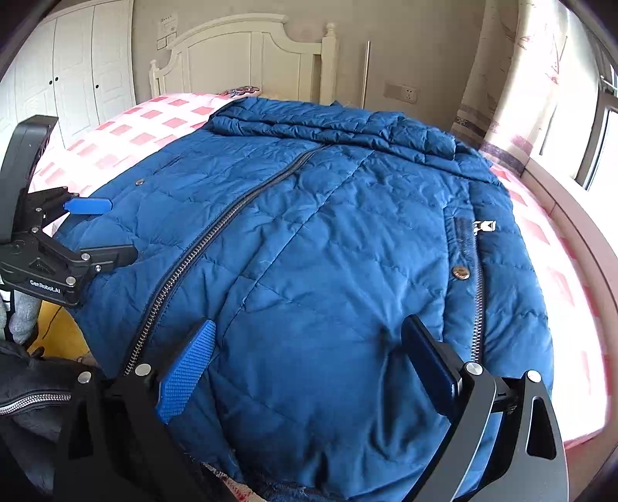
Operator: Give me the depth of the white headboard. (Use 'None' if it's out of view.)
Robot: 105.3 cm
Operator: What distance separates the spot at pixel <374, 350> from the collar at pixel <332, 124>? (Use 'None' if it's out of view.)
Robot: 31.2 cm
Operator: What's the depth of the spot at pixel <121, 235> in this frame?
Robot: 15.2 cm
Operator: The spot at pixel <382, 411> and the spot at pixel <135, 109>: which is further from the camera?
Robot: the spot at pixel <135, 109>
